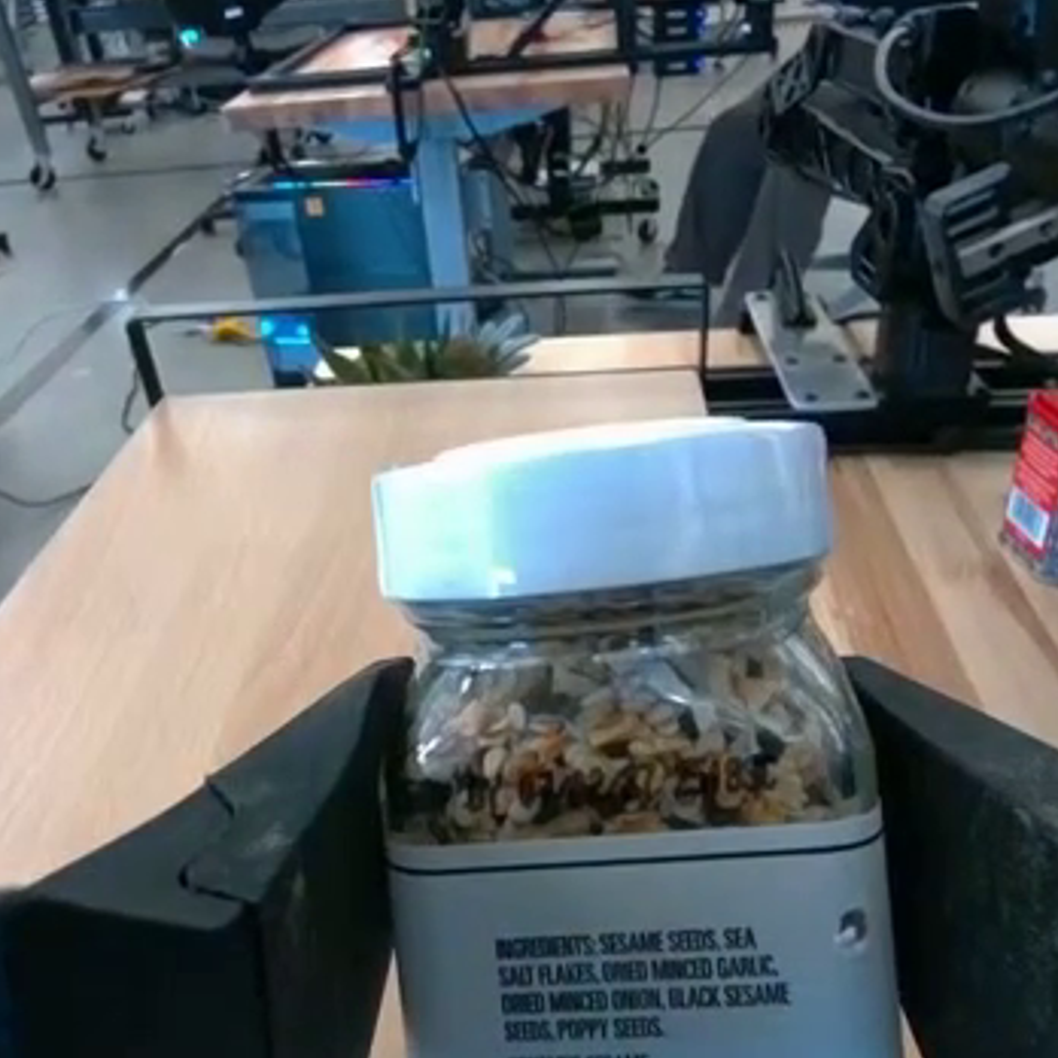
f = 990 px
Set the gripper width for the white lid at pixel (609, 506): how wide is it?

Looks like 0.013 meters.

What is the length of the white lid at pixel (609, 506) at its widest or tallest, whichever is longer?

I make the white lid at pixel (609, 506) about 0.041 meters.

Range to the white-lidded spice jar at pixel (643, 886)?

Looks like 0.081 meters.

